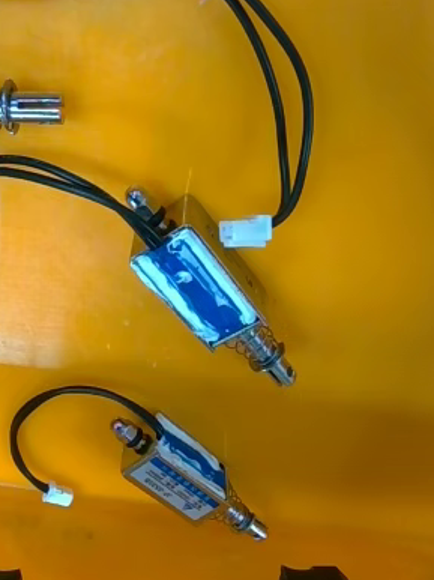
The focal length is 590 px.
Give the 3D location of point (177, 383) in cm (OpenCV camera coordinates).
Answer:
(-1.0, 2.5, 15.4)

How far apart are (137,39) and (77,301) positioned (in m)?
0.06

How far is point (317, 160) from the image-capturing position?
0.12 m

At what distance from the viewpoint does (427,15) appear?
10.8 centimetres

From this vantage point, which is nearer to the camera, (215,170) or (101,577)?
(215,170)

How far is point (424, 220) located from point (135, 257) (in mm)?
62

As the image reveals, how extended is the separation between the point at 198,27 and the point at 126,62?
1.4 centimetres

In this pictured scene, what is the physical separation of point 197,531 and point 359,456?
5.4 centimetres

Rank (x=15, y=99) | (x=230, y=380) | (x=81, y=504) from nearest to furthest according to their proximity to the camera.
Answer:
(x=15, y=99)
(x=230, y=380)
(x=81, y=504)

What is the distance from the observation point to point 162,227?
0.391 feet

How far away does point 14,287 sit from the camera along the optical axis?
0.445ft

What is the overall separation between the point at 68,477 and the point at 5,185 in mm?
94

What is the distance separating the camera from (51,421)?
16.0 centimetres

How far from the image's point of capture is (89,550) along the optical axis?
16.7 cm

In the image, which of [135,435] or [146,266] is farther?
[135,435]

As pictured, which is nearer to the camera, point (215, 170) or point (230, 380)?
point (215, 170)

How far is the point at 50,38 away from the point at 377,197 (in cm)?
7.2

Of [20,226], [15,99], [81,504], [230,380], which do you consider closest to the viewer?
[15,99]

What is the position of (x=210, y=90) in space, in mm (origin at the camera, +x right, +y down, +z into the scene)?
(-1, -38, 113)

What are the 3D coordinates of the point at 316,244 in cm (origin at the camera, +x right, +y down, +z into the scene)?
(2.1, -1.0, 13.2)

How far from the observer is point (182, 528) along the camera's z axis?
179mm

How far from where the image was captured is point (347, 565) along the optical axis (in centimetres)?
18.2

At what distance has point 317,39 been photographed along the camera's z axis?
10.9cm
